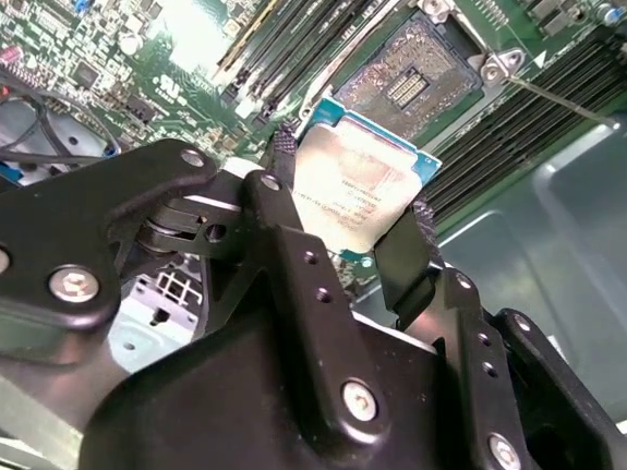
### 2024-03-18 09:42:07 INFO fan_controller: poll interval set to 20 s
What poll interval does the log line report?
The log line reports a poll interval of 20 s.

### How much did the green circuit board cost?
The photo doesn't show what the circuit board cost, so I can't tell.

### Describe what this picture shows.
A black robotic gripper holds a computer processor near an open socket on a green motherboard.

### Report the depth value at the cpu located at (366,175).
Estimated at 14.0 centimeters.

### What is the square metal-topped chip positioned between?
The gripper's two fingers

